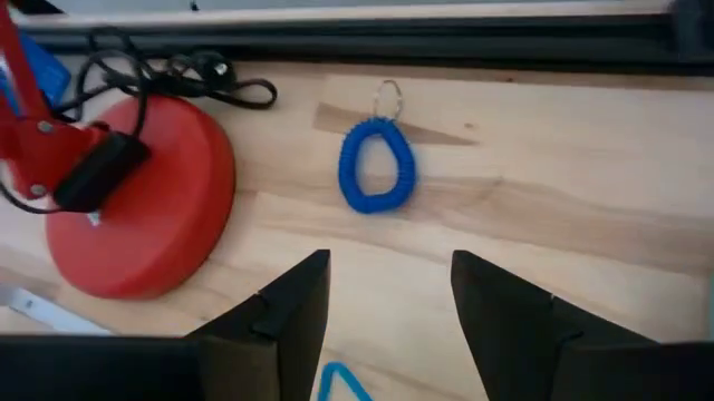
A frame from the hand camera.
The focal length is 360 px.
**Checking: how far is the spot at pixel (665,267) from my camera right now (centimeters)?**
I'd say 15.8 centimeters.

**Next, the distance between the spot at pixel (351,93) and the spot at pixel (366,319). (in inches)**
Estimated: 5.5 inches.

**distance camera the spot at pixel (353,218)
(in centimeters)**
Estimated at 21.2 centimeters.

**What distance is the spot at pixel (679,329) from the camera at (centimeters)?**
Maybe 15.2 centimeters.

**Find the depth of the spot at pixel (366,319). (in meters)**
Looks like 0.195 meters.

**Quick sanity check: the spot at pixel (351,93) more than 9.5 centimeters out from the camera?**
yes

